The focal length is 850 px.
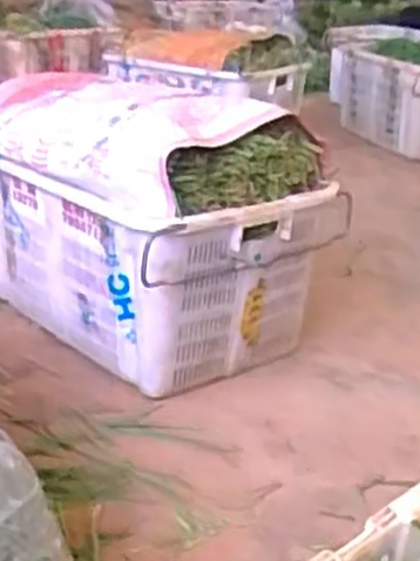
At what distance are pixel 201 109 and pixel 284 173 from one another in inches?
7.94

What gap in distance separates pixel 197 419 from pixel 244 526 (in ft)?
0.996

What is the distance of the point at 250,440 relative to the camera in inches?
59.20

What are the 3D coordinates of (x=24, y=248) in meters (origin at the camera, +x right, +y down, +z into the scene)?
(-0.402, -0.070, 1.826)

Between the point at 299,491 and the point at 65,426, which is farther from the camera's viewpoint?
the point at 65,426

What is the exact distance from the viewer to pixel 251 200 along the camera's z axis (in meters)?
1.603

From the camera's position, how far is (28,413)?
5.033 ft

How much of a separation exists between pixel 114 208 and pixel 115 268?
0.348 feet

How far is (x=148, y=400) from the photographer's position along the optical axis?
160.0 cm

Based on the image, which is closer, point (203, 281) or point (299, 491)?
point (299, 491)

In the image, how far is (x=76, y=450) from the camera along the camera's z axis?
1435 mm

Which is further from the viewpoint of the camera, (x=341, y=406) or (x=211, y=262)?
(x=341, y=406)

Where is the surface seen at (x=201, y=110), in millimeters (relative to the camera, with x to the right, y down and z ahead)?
(-17, -297, 1519)

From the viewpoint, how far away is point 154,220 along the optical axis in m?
1.451

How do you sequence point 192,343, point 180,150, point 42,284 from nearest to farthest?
point 180,150 < point 192,343 < point 42,284

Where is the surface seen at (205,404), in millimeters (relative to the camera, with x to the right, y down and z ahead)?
(-8, 233, 1597)

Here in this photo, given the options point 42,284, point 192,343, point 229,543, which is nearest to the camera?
point 229,543

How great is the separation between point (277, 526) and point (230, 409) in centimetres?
32.7

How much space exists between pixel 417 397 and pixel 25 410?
75.4cm

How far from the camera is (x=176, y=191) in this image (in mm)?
1482

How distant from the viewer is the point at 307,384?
1.660m

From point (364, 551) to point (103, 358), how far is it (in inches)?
43.26

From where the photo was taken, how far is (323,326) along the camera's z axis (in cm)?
190.9
